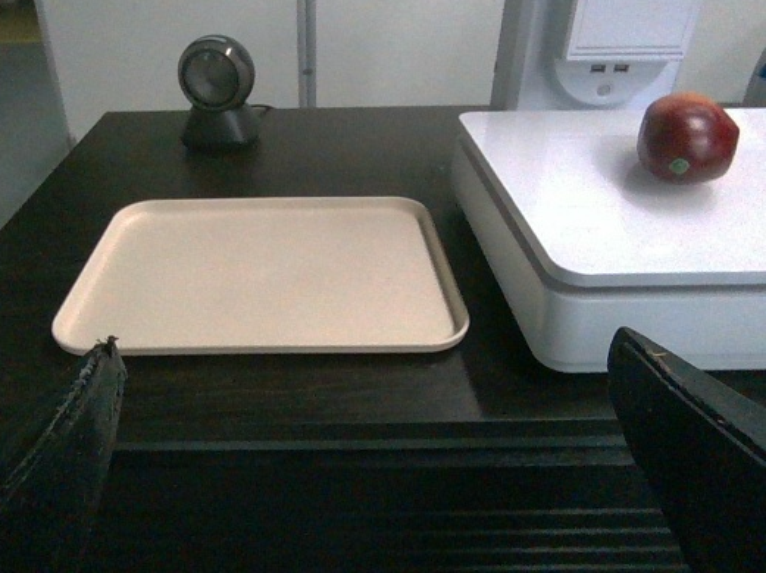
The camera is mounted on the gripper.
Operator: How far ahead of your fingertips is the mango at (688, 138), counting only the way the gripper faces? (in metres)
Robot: About 0.303 metres along the axis.
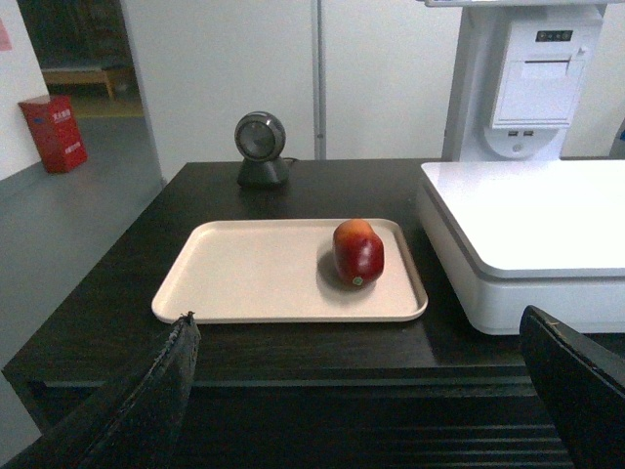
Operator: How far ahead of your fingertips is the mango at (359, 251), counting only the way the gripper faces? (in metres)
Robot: About 0.299 metres along the axis.
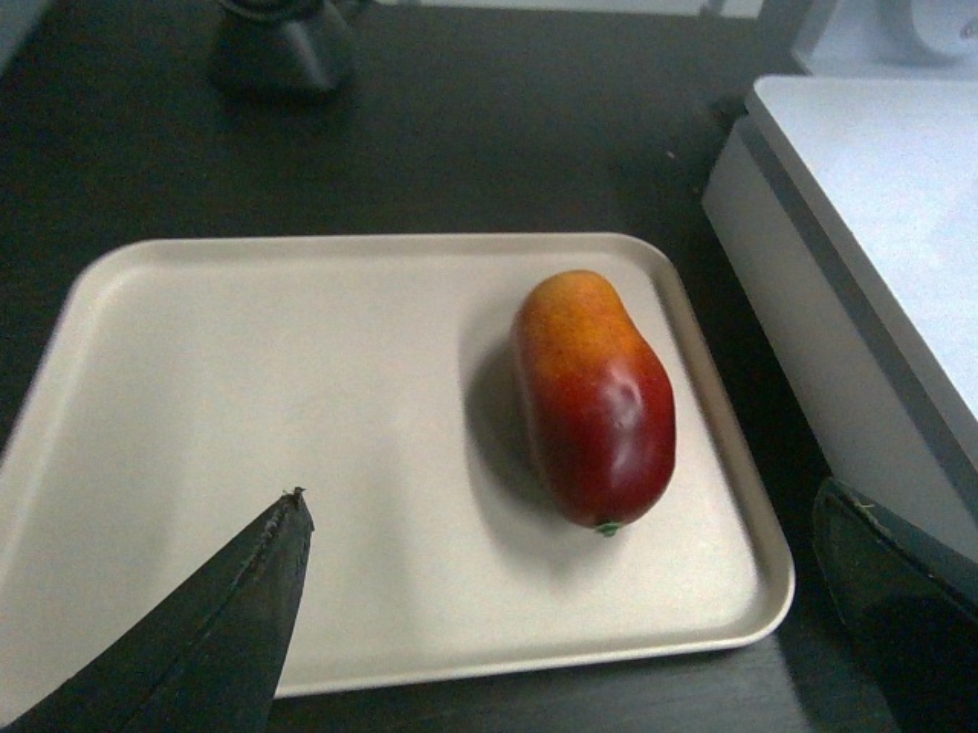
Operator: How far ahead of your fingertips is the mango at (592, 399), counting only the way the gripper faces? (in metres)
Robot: About 0.112 metres along the axis.
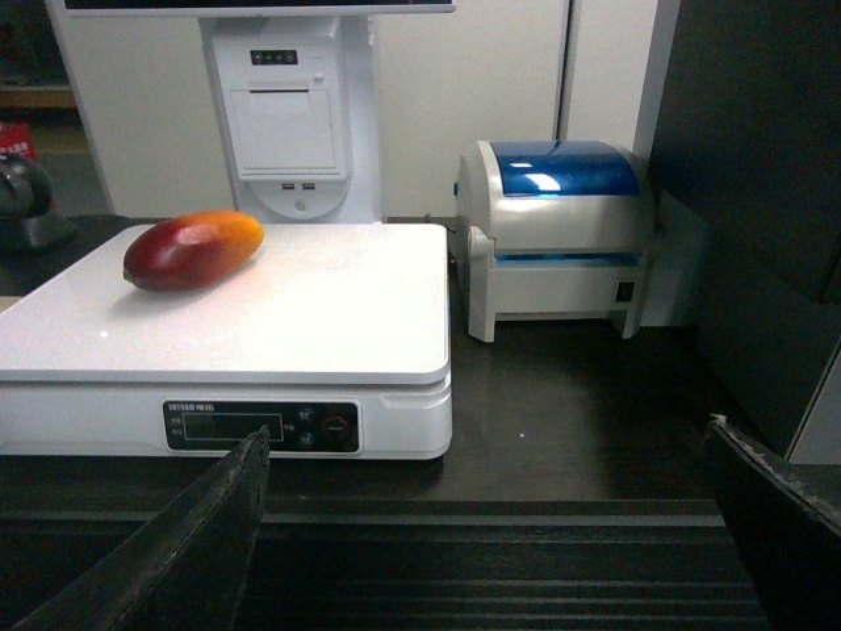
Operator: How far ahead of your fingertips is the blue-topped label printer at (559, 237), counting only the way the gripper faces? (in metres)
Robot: About 0.384 metres along the axis.
